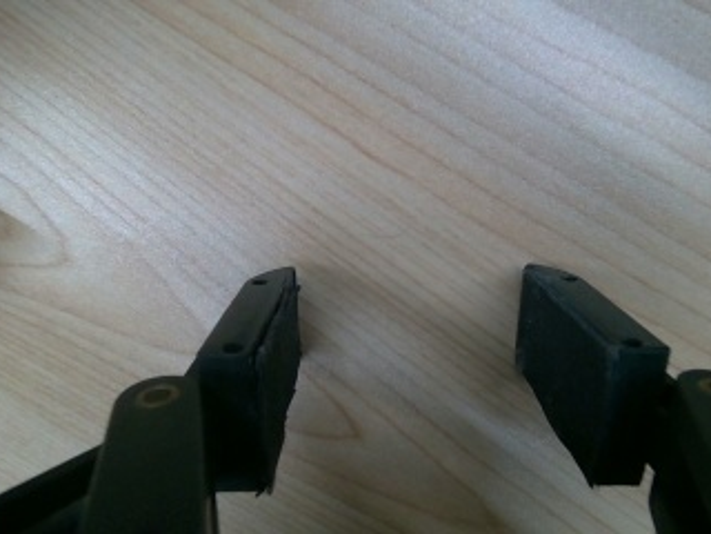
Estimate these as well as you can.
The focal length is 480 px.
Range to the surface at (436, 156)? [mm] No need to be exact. 101 mm
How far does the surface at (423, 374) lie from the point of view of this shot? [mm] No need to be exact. 109 mm
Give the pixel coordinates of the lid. No lid in view, so I can't say.
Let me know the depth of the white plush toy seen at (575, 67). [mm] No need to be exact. I can't find the white plush toy in this picture.
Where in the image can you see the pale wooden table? (476, 121)
